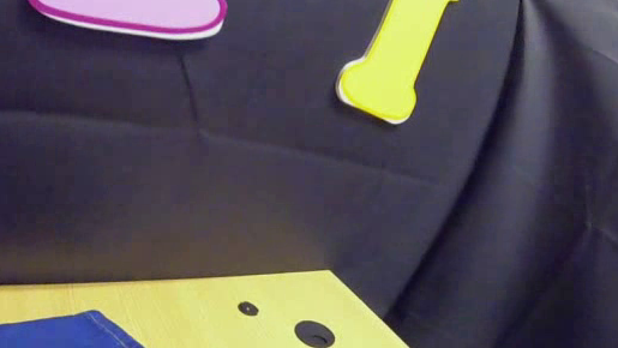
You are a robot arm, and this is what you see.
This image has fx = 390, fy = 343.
What distance separates point <7, 306> from point <45, 226> (centimeters)? Answer in JSON. -> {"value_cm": 13.1}
Which is closer to where the photo was taken from, point <41, 53> or point <99, 186>? Answer in JSON. -> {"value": "point <41, 53>"}
Of point <41, 156> and point <393, 167>, which has the smaller depth? Answer in JSON. -> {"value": "point <41, 156>"}
What distance is there between point <250, 83> and point <41, 156> (centimeters)? Answer in JSON. -> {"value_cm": 23.5}
I'd like the distance from the camera to point <7, 306>. Use centimeters. Answer in JSON. -> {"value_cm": 32.3}
How far is point <41, 53> to point <393, 167> (centimeters)? Answer in JSON. -> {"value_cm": 52.1}
